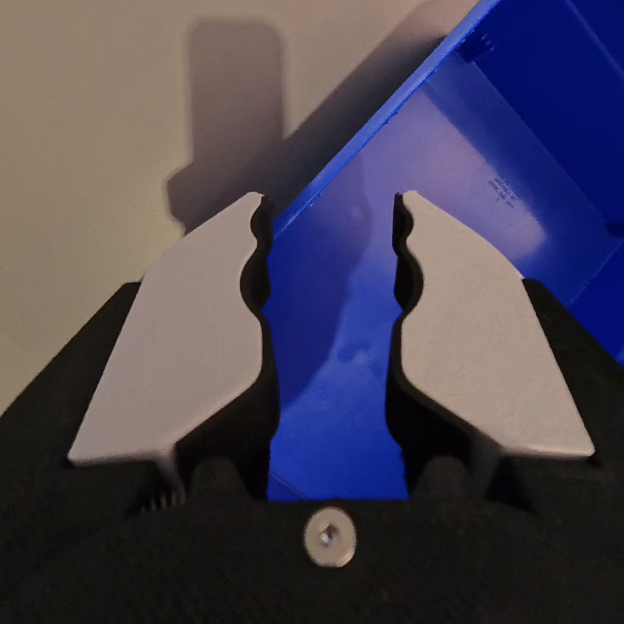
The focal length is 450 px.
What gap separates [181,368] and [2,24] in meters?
0.225

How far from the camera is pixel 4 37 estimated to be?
7.86 inches

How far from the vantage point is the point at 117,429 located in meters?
0.072

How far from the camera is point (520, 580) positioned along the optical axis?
5.2 cm

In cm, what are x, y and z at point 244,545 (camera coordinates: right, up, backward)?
(-0.7, -2.5, -5.6)

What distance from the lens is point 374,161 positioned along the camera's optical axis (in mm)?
245

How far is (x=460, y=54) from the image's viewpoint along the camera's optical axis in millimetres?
232

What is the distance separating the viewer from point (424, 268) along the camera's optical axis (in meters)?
0.097

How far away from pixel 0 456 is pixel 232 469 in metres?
0.033

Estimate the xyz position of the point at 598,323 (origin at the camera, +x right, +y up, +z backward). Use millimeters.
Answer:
(179, -5, -276)

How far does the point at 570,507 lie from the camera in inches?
2.40

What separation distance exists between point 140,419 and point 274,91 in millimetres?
206

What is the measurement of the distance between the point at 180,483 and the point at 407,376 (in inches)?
1.47

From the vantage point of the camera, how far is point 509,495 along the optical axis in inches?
2.64

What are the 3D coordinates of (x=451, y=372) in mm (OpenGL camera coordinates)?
(23, -9, -77)

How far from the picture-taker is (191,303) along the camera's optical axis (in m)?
0.091
